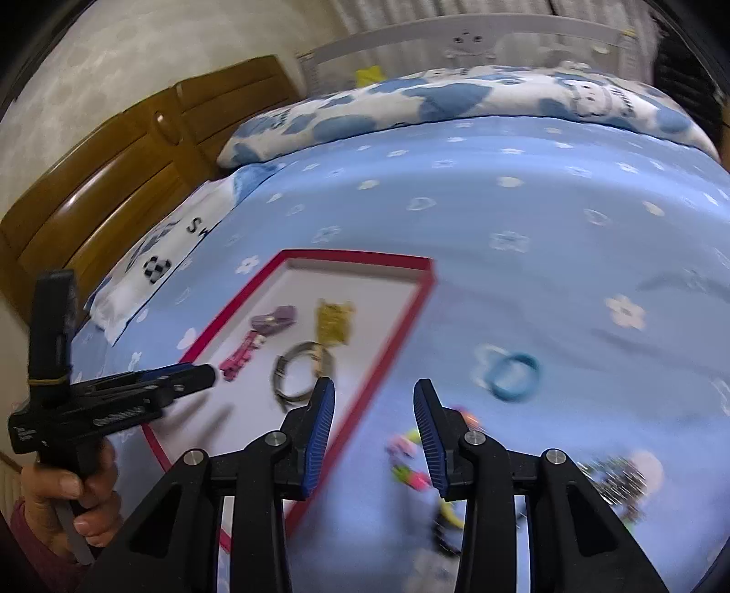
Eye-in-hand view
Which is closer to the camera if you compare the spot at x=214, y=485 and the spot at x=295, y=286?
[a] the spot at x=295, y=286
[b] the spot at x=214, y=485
[b]
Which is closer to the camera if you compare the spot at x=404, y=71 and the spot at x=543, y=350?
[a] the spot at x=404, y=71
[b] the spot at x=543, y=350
[b]
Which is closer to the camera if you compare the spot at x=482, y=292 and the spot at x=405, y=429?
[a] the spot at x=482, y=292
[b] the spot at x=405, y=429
[b]
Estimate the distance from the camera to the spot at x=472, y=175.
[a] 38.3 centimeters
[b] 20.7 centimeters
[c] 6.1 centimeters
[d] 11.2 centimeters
[a]
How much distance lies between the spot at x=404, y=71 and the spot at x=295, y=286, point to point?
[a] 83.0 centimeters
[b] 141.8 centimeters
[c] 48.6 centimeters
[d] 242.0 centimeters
[b]
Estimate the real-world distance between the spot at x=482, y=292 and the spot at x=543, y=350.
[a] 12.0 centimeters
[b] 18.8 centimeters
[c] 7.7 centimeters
[c]
